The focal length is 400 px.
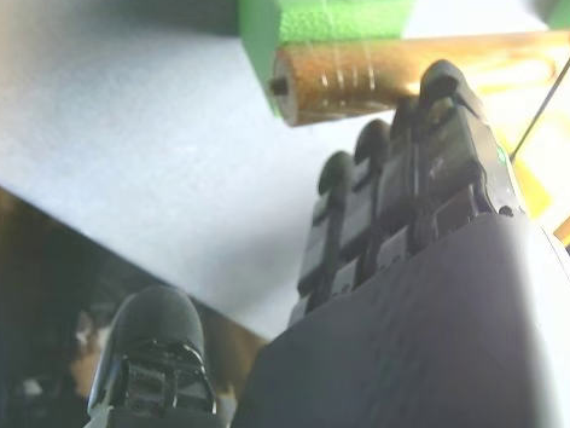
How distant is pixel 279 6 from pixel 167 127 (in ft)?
0.418

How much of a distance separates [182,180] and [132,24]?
4.52 inches

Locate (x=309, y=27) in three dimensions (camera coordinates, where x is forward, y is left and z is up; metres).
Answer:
(0.159, -0.010, 0.073)

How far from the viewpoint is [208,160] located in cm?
29.1

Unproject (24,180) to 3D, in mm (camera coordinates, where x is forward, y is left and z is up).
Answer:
(254, 150, 19)

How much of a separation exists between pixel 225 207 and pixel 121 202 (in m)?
0.077

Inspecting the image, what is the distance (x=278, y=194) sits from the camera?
35.0cm

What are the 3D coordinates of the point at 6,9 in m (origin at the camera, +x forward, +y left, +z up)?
(0.184, 0.117, 0.086)

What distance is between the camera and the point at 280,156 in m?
0.313

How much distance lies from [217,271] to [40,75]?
0.816ft

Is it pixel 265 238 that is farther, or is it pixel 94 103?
pixel 265 238

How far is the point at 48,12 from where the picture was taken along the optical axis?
191 mm

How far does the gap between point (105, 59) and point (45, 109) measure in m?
0.042

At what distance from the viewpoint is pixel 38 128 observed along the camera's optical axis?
23.1 centimetres

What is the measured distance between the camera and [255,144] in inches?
11.59

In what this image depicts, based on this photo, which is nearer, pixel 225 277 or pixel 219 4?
pixel 219 4

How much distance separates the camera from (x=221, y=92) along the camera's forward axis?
0.826 feet

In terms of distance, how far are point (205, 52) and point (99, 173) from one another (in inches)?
4.10

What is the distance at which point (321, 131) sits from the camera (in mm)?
305

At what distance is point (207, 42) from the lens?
0.225 metres

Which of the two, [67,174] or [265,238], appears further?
[265,238]
